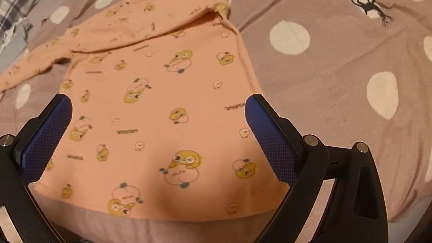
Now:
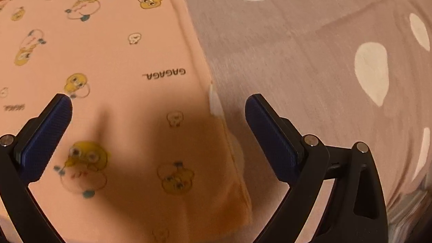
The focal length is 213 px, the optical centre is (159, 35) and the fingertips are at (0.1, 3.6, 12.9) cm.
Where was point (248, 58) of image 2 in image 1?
[290, 93]
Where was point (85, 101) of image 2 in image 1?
[185, 125]
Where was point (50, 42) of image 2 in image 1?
[154, 87]
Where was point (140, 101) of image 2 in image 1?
[222, 123]
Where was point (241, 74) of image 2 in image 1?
[286, 103]
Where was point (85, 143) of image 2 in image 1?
[185, 151]
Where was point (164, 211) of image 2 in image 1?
[236, 191]
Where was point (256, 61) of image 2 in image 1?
[296, 94]
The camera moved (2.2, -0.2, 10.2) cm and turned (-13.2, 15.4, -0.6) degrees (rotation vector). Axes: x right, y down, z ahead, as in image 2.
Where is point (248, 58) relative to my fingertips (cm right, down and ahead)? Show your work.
Match in image 1: (290, 93)
Lens distortion: too large to triangulate
Depth ≈ 16.1 cm
Right of the camera ≈ 7.1 cm
Down from the camera ≈ 1.9 cm
From the fingertips = (right, down, depth) − fingertips = (7.1, 1.9, 16.1) − (0.1, 3.6, 12.9) = (7.0, -1.7, 3.2) cm
Between the fingers? no
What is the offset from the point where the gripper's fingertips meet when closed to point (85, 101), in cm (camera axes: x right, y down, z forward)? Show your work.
Match in image 1: (185, 125)
Lens distortion: too large to triangulate
Depth ≈ 15.8 cm
Right of the camera ≈ -6.0 cm
Down from the camera ≈ 5.3 cm
From the fingertips = (right, down, depth) − fingertips = (-6.0, 5.3, 15.8) − (0.1, 3.6, 12.9) = (-6.1, 1.7, 2.9) cm
Between the fingers? no
